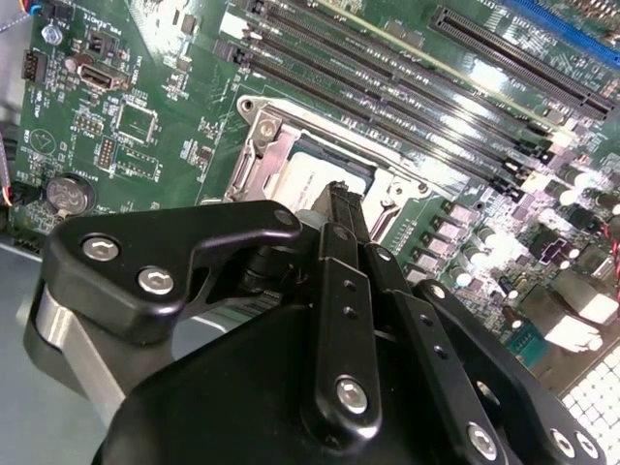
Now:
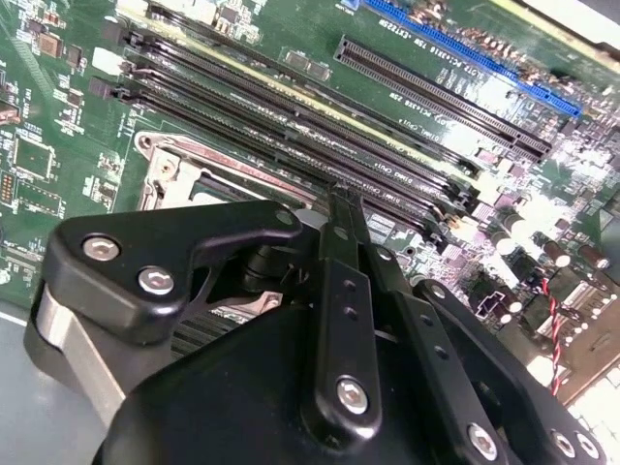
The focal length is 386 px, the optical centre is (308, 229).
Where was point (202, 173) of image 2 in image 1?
[302, 134]
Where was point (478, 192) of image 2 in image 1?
[552, 145]
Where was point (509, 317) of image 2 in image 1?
[567, 263]
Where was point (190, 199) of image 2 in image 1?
[288, 158]
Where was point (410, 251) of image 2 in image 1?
[479, 205]
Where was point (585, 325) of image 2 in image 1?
out of view
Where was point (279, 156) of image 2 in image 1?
[373, 117]
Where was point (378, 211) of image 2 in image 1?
[458, 168]
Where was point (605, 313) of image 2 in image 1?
out of view
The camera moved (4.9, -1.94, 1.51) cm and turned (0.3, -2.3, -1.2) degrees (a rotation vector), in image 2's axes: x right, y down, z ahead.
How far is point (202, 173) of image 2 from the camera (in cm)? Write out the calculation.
Match in image 1: (302, 134)
Lens distortion: small
Without the rotation = (302, 134) rotated by (-0.3, 2.3, 1.2) degrees = (319, 136)
Disparity in x = 319 - 202 = 117 px
Pixels from centre = 319 - 308 = 11 px
Depth = (focal length · move right - pixels from centre · move ahead) / disparity = (386 · 4.9 - 11 · 1.51) / 117 = (1891.4 - 16.61) / 117 = 1874.79 / 117 = 16.0 cm
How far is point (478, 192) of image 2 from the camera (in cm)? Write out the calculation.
Match in image 1: (552, 145)
Lens distortion: small
Without the rotation = (552, 145) rotated by (-0.3, 2.3, 1.2) degrees = (576, 150)
Disparity in x = 576 - 478 = 98 px
Pixels from centre = 576 - 308 = 268 px
Depth = (focal length · move right - pixels from centre · move ahead) / disparity = (386 · 4.9 - 268 · 1.51) / 98 = (1891.4 - 404.68) / 98 = 1486.72 / 98 = 15.2 cm
